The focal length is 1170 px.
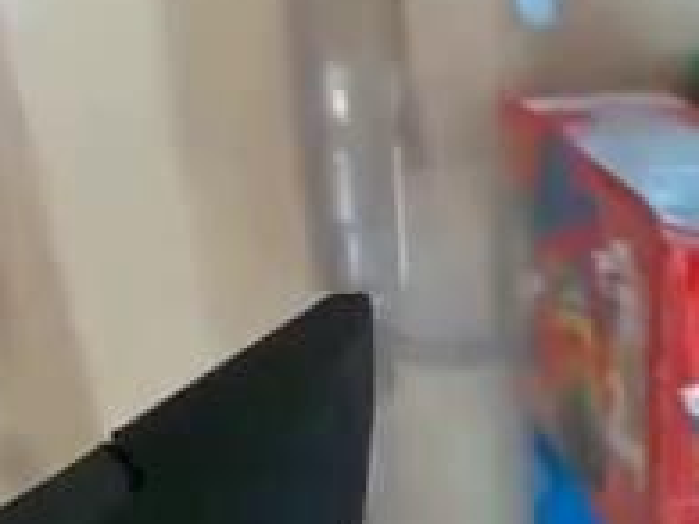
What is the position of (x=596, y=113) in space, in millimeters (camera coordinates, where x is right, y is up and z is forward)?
(58, 35, 268)

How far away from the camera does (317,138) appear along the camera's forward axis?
296 mm

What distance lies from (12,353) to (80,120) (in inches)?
2.36

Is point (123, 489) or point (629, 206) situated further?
point (629, 206)

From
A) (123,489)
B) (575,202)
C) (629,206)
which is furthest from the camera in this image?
(575,202)

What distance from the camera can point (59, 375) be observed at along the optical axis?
11.99 inches

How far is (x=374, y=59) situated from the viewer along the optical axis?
29.2cm

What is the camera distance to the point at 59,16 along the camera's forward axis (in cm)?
28.0

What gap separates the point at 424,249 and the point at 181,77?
0.075 m

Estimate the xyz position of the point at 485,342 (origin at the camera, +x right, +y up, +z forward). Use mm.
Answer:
(38, -21, 317)

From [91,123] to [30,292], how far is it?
0.044 metres

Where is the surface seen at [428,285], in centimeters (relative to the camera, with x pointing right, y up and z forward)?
(2.2, -0.6, 31.0)

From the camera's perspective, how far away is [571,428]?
251 millimetres

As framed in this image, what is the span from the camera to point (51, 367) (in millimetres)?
304

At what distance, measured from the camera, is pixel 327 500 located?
91mm

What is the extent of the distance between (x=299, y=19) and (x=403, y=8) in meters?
0.026

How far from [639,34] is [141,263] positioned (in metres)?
0.140

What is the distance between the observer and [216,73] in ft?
0.946

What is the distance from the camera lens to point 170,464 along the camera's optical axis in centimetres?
7.6

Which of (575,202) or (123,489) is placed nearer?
(123,489)

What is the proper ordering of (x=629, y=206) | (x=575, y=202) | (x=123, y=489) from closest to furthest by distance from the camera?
(x=123, y=489)
(x=629, y=206)
(x=575, y=202)

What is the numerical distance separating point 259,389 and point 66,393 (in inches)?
9.02
